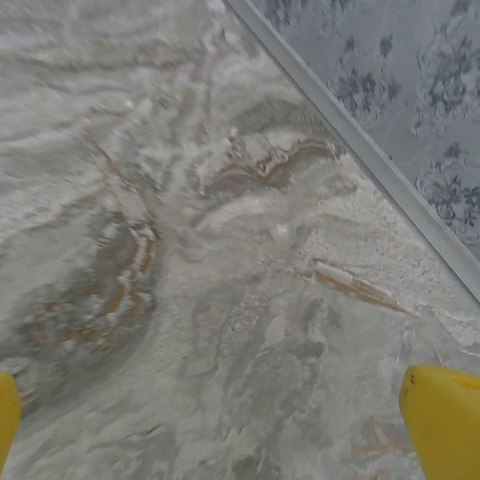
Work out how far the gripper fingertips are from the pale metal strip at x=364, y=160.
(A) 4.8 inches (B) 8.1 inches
B
